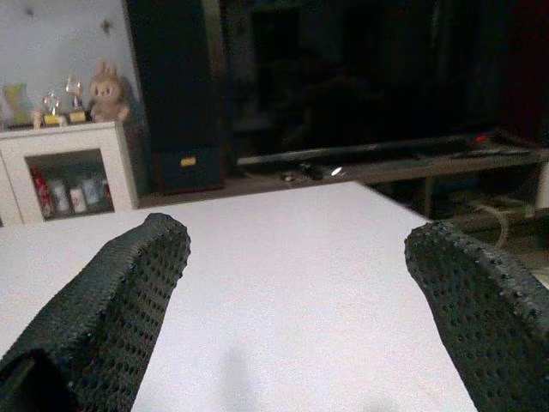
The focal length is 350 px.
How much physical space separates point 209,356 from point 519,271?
10.23 inches

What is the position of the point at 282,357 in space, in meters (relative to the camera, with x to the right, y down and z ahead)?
(0.006, 0.123, 0.271)

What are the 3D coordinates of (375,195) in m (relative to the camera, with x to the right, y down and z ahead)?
(0.200, -0.014, 0.685)

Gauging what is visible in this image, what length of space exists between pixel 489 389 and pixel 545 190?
1654 mm

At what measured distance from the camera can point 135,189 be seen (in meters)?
1.193

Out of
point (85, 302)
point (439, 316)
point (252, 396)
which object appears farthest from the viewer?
point (252, 396)

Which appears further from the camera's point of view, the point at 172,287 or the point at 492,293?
the point at 172,287

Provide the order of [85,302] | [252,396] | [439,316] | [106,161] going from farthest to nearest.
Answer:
1. [106,161]
2. [252,396]
3. [439,316]
4. [85,302]

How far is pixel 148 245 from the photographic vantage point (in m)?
0.078

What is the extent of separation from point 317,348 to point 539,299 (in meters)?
0.237

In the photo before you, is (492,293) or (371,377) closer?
(492,293)

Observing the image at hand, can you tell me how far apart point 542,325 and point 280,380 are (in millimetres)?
223

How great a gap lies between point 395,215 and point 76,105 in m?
1.252

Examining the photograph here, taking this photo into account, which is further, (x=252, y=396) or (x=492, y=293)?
(x=252, y=396)

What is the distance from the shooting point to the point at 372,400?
0.224 metres

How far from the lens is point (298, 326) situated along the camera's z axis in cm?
30.7

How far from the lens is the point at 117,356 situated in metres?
0.065

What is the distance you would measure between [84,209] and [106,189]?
0.320 ft

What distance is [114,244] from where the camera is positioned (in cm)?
8.0

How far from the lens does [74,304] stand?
0.062 metres

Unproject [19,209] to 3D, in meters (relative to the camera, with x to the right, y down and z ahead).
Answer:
(-0.825, 0.025, 1.104)

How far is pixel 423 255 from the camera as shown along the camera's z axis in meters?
0.096

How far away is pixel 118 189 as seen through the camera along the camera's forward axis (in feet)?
3.728
